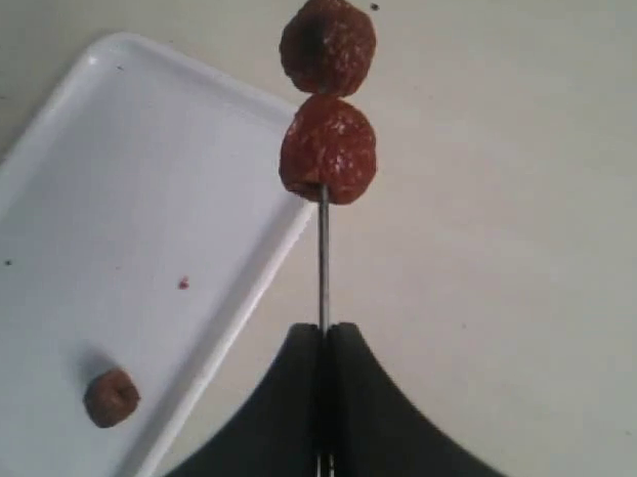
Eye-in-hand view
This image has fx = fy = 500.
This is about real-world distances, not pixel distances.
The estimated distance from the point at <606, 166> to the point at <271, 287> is 17.4 centimetres.
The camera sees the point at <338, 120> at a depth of 11.1 centimetres.
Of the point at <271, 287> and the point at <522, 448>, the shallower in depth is the point at <522, 448>.
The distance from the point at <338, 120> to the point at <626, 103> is 20.4 centimetres.
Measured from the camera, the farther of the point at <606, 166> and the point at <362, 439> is the point at <606, 166>.
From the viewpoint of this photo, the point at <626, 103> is 24.7 centimetres away.
